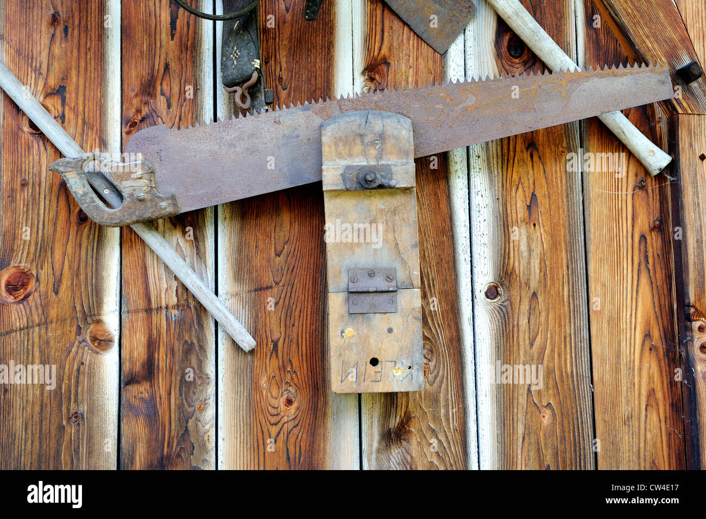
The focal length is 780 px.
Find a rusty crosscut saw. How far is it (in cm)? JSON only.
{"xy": [352, 184], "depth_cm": 118.9}
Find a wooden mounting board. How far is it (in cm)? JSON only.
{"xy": [372, 247], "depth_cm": 120.1}
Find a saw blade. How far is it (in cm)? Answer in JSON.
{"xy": [430, 117], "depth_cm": 122.9}
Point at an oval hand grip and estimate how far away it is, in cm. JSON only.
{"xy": [127, 187], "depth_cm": 121.0}
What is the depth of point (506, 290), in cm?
130.2
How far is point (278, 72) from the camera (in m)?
1.308
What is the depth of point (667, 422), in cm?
129.1
